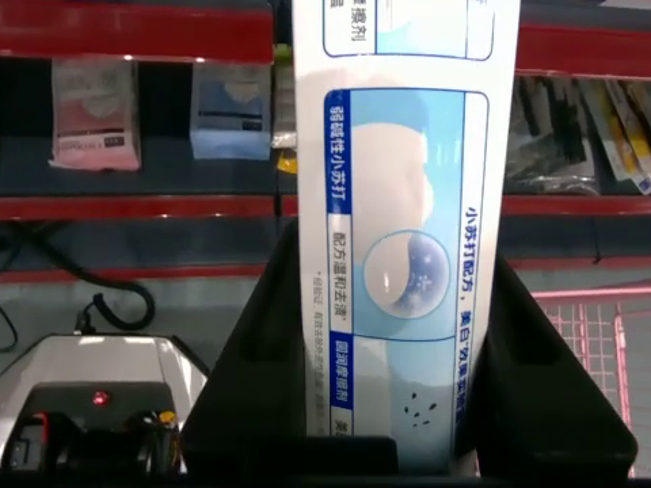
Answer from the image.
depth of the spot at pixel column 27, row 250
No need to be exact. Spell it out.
one hundred seven centimetres
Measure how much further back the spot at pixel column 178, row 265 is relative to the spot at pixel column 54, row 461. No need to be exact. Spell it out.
twenty-three centimetres
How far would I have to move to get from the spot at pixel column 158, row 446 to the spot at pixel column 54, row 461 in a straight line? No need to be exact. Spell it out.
nineteen centimetres
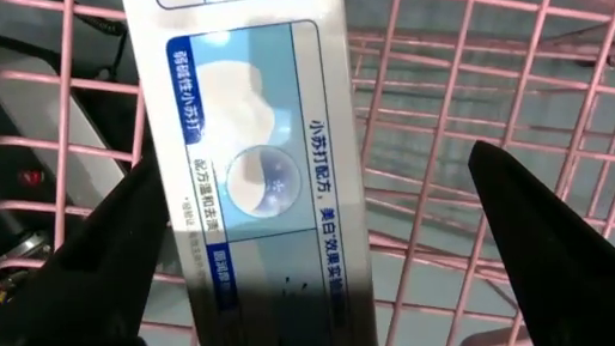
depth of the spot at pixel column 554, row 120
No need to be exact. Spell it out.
seventy-four centimetres
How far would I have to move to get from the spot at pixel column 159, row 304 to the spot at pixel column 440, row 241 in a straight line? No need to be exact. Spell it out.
fifty-six centimetres
